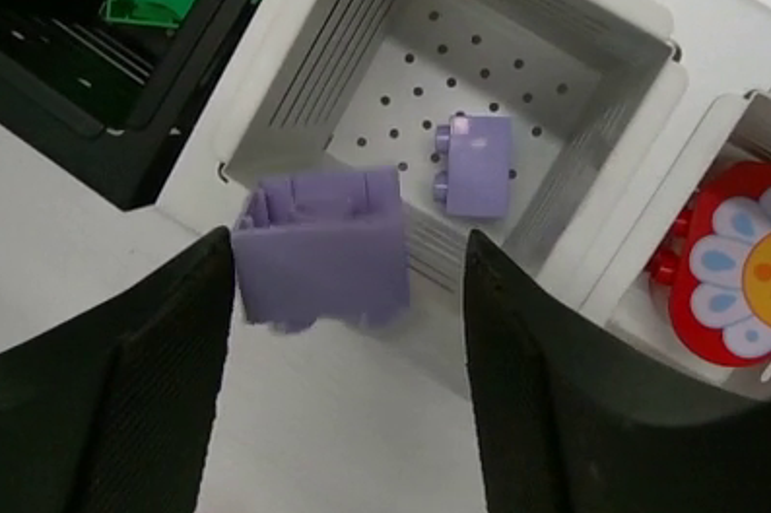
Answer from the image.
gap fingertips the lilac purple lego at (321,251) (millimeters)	10
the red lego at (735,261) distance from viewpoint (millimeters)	230
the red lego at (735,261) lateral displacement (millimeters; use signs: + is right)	114
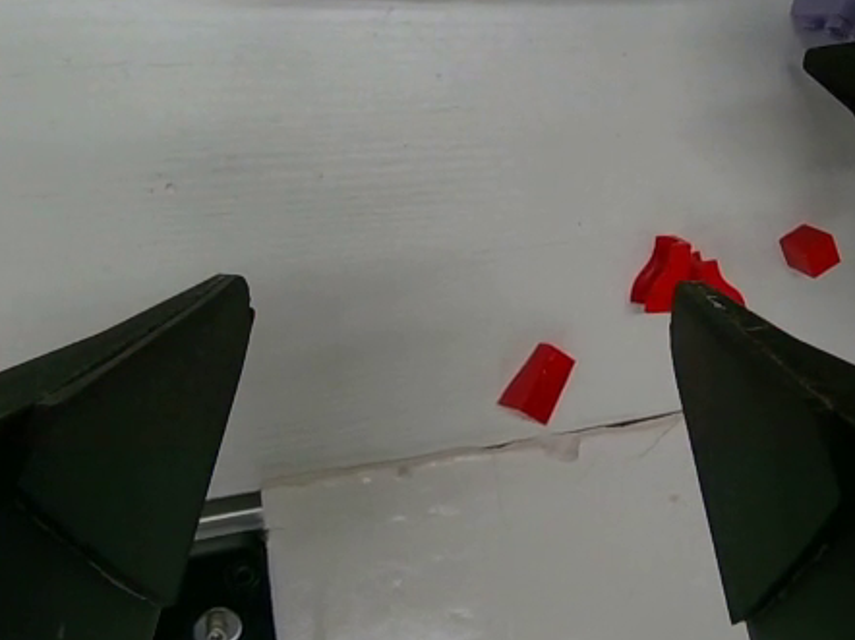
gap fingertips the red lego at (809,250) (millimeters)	255
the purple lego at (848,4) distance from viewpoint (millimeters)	314
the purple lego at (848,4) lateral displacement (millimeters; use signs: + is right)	156
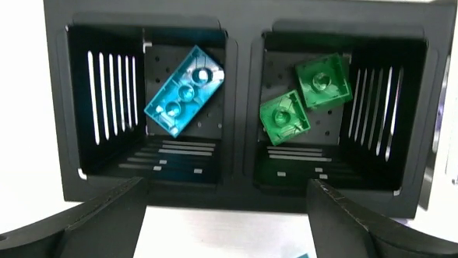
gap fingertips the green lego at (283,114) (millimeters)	106
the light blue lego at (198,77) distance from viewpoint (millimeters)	230
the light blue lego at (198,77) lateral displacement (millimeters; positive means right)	-24
